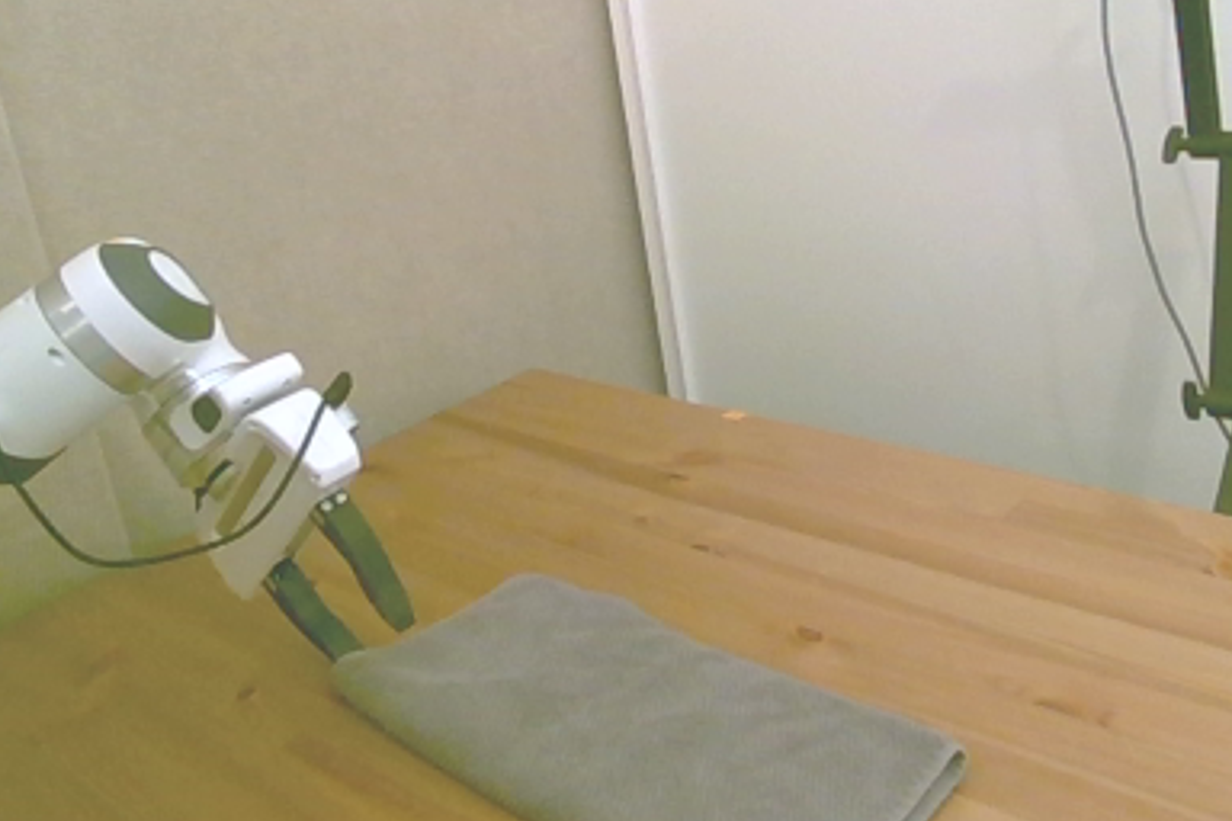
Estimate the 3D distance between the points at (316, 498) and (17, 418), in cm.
18.7
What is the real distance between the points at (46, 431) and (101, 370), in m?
0.052
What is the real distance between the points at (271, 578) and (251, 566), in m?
0.017
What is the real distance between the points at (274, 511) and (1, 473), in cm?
16.7
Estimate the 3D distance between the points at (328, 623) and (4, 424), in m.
0.259
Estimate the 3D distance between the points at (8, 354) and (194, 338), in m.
0.109
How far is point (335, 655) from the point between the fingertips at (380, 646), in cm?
4.4
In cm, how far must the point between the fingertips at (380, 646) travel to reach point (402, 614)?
4.8
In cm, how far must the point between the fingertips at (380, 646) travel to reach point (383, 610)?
5.2
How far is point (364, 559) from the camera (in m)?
0.849
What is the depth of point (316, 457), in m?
0.825
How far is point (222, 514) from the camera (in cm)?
91.8
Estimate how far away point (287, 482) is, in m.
0.847
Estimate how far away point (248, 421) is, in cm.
83.7
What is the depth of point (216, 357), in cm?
89.5
